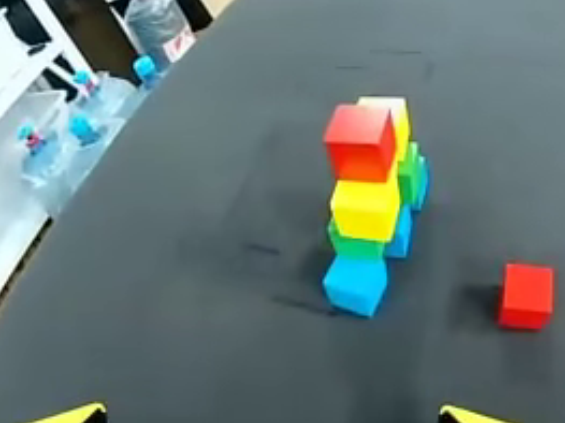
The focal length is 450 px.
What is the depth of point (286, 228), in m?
0.355
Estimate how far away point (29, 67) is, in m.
1.348
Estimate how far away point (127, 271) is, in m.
0.386
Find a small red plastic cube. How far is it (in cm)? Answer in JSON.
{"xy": [529, 286], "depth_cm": 23.5}
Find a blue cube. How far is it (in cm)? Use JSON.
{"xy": [357, 282], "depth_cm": 27.4}
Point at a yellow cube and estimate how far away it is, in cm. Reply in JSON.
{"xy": [366, 207], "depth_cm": 23.5}
